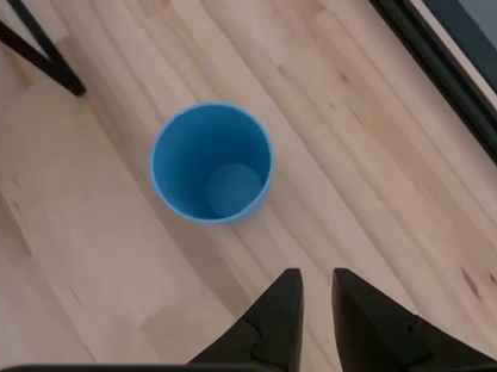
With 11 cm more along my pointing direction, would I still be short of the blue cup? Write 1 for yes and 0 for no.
1
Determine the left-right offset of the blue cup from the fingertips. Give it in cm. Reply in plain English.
Around 7.3 cm to the left.
